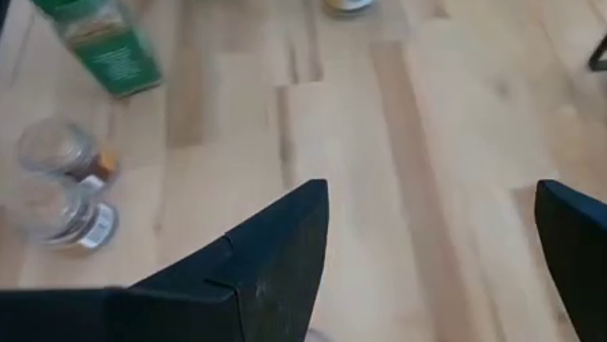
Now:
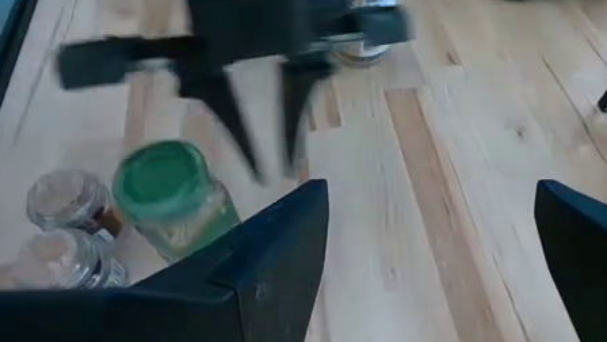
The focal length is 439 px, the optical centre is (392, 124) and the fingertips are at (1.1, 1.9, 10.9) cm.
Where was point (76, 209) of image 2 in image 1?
[63, 158]
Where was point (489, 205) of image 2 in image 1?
[465, 164]
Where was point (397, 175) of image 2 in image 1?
[376, 132]
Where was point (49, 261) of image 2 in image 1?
[39, 205]
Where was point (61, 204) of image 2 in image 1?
[49, 153]
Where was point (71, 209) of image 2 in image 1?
[58, 158]
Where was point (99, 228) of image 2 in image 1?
[87, 175]
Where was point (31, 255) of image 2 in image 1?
[24, 199]
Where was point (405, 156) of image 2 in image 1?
[386, 113]
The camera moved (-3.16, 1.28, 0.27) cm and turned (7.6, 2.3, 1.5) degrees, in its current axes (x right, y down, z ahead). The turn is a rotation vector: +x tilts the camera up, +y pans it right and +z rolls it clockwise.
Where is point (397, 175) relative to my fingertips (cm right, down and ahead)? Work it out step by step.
In image 1: (376, 132)
Lens distortion: small
Without the rotation = (376, 132) rotated by (-7.6, -2.3, -1.5) degrees = (359, 191)
Disparity in x = 359 - 397 = -38 px
Pixels from centre = 359 - 392 = -33 px
Depth = (focal length * move right - pixels from centre * move ahead) / disparity = (439 * (-3.16) - (-33) * 0.27) / (-38) = (-1387.24 - (-8.91)) / (-38) = -1378.33 / (-38) = 36.3 cm
Right of the camera = (x - centre x) * depth / focal length = (397 - 392) * 36.3 / 439 = 0.4 cm
Down from the camera = (y - centre y) * depth / focal length = (175 - 124) * 36.3 / 439 = 4.2 cm
From the fingertips = (right, down, depth) - fingertips = (0.4, 4.2, 36.3) - (1.1, 1.9, 10.9) = (-0.7, 2.3, 25.4) cm
Between the fingers? no
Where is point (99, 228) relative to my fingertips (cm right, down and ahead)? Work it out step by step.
In image 1: (87, 175)
Lens distortion: small
Without the rotation = (87, 175) rotated by (-7.6, -2.3, -1.5) degrees = (54, 247)
Disparity in x = 54 - 99 = -45 px
Pixels from centre = 54 - 392 = -338 px
Depth = (focal length * move right - pixels from centre * move ahead) / disparity = (439 * (-3.16) - (-338) * 0.27) / (-45) = (-1387.24 - (-91.26)) / (-45) = -1295.98 / (-45) = 28.8 cm
Right of the camera: about -19.4 cm
Down from the camera: about 6.9 cm
From the fingertips = (right, down, depth) - fingertips = (-19.4, 6.9, 28.8) - (1.1, 1.9, 10.9) = (-20.5, 5.0, 17.9) cm
Between the fingers? no
